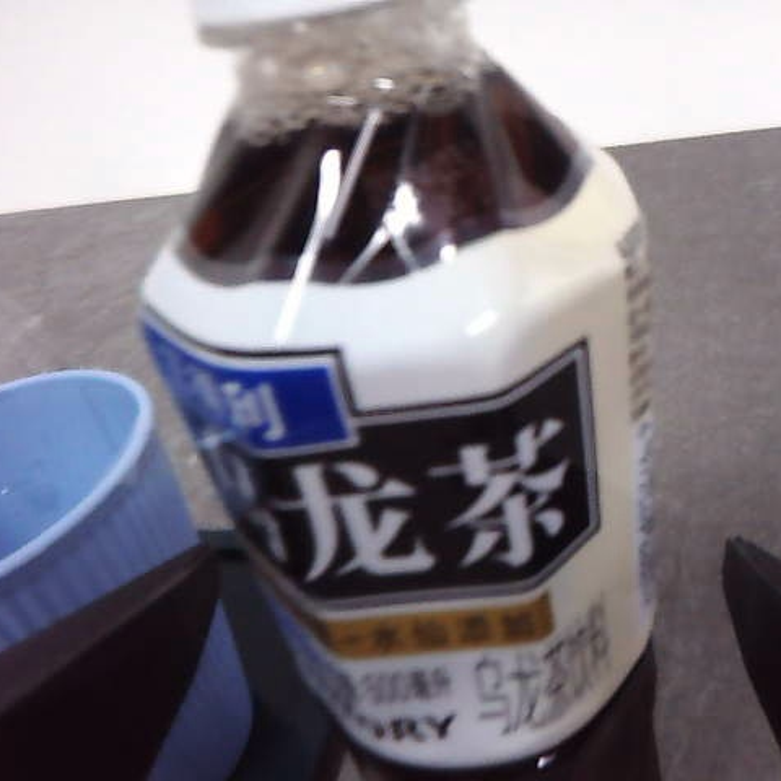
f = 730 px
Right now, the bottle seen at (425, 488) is 5.0 centimeters from the gripper tips.
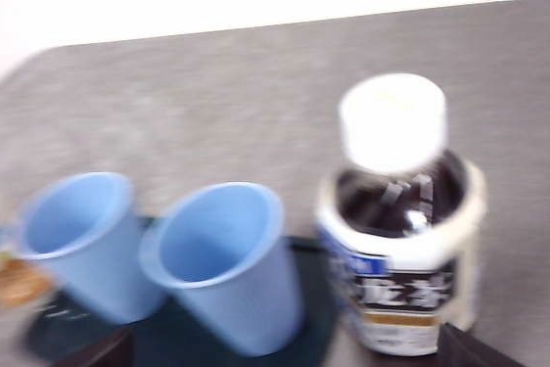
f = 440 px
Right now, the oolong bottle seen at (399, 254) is 5.3 centimeters from the gripper tips.
